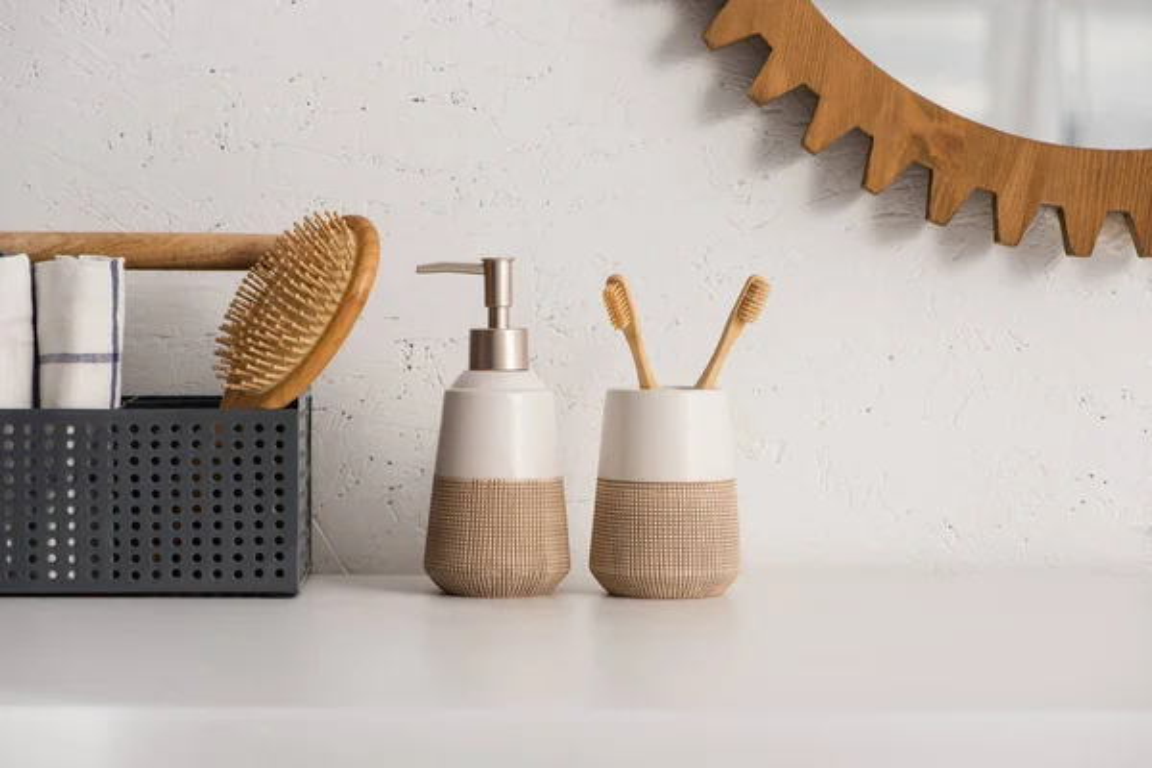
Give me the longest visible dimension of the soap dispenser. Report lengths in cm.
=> In real life, the soap dispenser is about 17.9 centimetres long.
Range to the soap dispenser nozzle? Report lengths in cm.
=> The photo places the soap dispenser nozzle at a depth of 110.2 centimetres.
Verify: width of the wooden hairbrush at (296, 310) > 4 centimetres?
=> Yes
